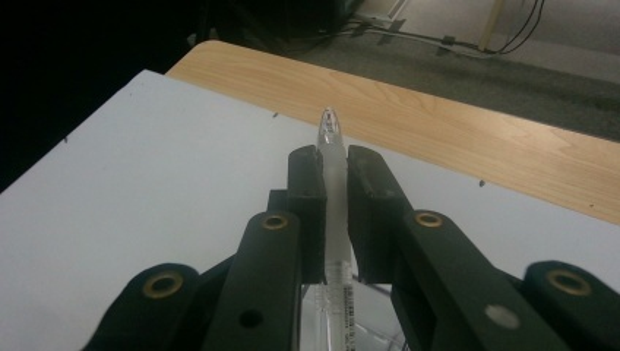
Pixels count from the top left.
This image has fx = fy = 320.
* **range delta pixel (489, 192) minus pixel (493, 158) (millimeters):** -39
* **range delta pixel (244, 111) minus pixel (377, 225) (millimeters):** 256
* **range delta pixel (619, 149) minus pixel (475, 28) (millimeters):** -1142
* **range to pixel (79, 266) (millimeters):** 258
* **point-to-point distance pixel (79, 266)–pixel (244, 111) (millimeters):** 200
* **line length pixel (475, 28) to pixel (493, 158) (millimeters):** 1427
